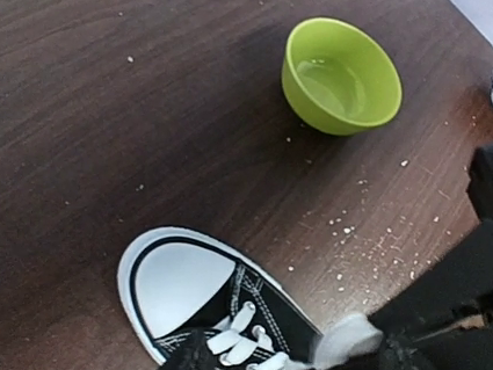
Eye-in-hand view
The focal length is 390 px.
To approach the shoe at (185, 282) from its side facing away from the gripper, should you come in from the right or left, in the camera's view?
Left
Suppose the arm on whichever side of the frame is closer handles the lime-green bowl at (339, 79). Is that the right-side arm?
Yes
From the camera's view, which side of the gripper is the shoe not on, right or left?
Right
